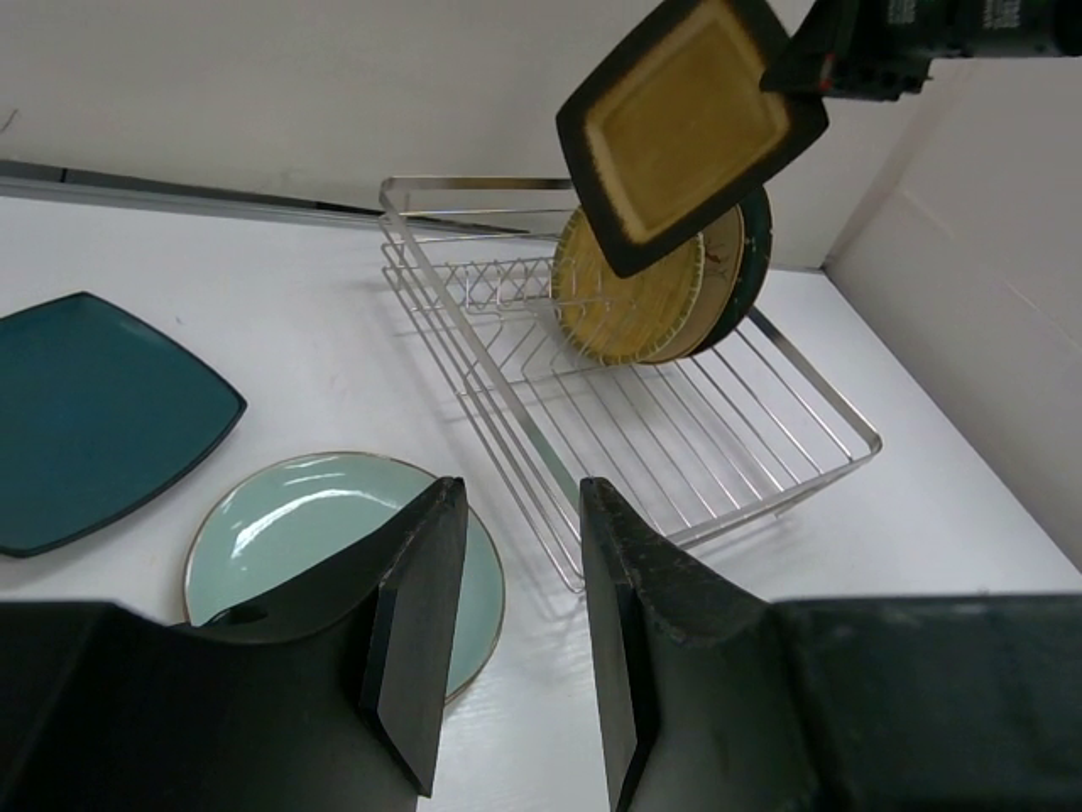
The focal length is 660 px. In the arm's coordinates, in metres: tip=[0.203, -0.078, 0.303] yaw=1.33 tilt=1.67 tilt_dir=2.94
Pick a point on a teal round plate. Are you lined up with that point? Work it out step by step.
Teal round plate: at (298, 511)
Going straight down, the gripper lands: below the image
Error right in the image ≈ -0.079 m
Error up in the image ≈ 0.180 m
Image right, in the arm's axes = (cos(yaw), sin(yaw)) = (cos(1.33), sin(1.33)) = (0.238, 0.971)
Image up, in the arm's axes = (-sin(yaw), cos(yaw)) = (-0.971, 0.238)
Move = error right × image right + error up × image up = -0.079 × (0.238, 0.971) + 0.180 × (-0.971, 0.238) = (-0.194, -0.034) m
New position = tip + move = (0.203, -0.078) + (-0.194, -0.034) = (0.009, -0.112) m
Distance to move = √((-0.194)² + (-0.034)²) = 0.197 m
Lined up (within 0.02 m)? 0.197 ≥ 0.02, so no
